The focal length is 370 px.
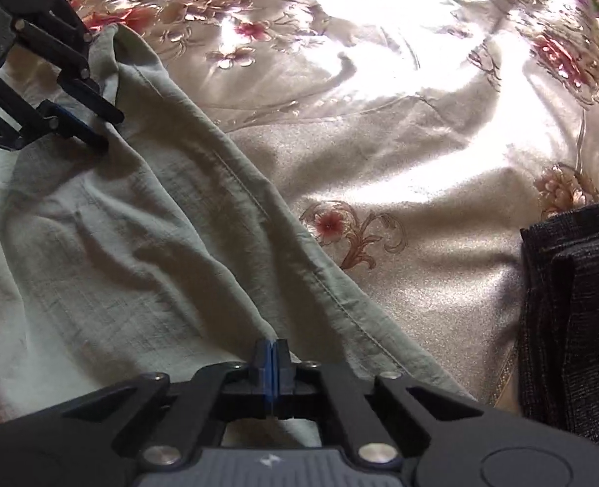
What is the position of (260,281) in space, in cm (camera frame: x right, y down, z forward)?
(-2.0, 2.0, 18.9)

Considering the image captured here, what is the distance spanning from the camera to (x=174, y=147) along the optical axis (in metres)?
0.22

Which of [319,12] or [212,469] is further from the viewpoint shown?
[319,12]

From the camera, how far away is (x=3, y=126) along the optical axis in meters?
0.16

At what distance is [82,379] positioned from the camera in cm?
15.6

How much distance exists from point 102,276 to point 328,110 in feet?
0.59

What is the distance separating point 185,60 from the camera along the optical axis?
276mm

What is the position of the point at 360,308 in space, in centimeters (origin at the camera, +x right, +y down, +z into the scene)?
(2.9, 3.1, 17.4)

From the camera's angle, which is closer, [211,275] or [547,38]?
[211,275]

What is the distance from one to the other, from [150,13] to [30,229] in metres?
0.28

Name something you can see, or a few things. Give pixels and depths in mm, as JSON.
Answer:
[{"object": "pants", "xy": [102, 250], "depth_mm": 187}]

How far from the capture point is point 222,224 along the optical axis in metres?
0.20

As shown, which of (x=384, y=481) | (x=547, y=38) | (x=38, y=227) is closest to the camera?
(x=384, y=481)

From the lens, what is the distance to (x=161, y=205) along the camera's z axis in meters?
0.20

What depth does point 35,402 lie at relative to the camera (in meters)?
0.13

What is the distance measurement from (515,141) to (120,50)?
1.138ft

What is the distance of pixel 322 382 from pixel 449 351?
0.399 feet

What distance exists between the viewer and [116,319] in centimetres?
17.2
